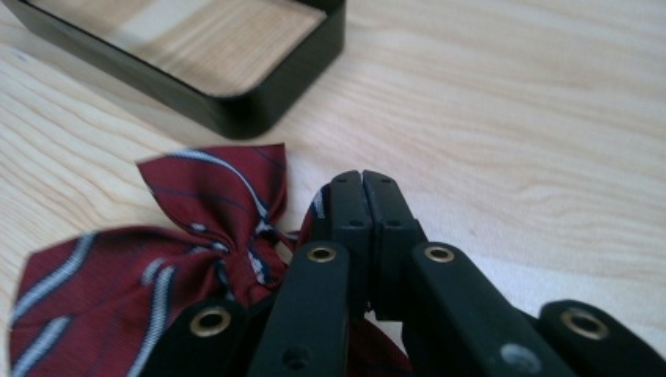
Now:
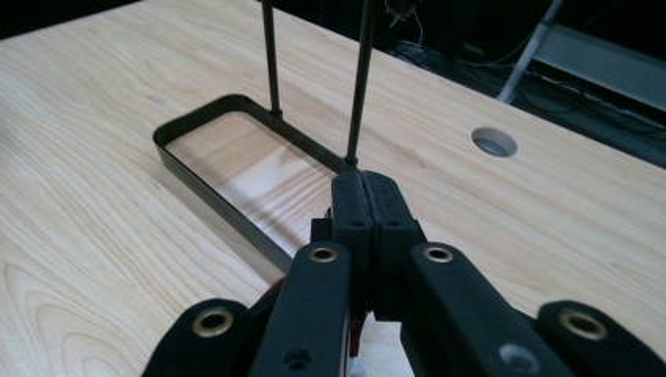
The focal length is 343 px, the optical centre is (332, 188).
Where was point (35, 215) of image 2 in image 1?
out of view
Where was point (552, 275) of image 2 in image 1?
[599, 63]
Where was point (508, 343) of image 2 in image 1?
on the gripper
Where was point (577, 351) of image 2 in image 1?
on the gripper
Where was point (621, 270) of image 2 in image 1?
out of view
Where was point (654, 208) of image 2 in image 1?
out of view
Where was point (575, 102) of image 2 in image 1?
out of view
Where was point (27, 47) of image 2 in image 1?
out of view
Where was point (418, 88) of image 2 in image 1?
out of view
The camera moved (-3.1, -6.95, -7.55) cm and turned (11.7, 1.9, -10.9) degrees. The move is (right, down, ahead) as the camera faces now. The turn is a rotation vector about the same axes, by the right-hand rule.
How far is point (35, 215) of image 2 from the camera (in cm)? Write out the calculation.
Same point in image 1: out of view, so can't triangulate
Depth by eye: about 26.2 cm
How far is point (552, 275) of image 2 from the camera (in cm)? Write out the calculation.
Same point in image 1: (599, 63)
Lens distortion: small
Corrected for the turn = (599, 63) rotated by (-11.7, -1.9, 10.9) degrees = (583, 187)
Disparity in y = 187 - 275 = -88 px
Pixels from centre = 187 - 188 = -1 px
Depth = (focal length * move down - pixels from centre * move ahead) / disparity = (343 * (-6.95) - (-1) * (-7.55)) / (-88) = (-2383.85 - 7.55) / (-88) = -2391.4 / (-88) = 27.2 cm
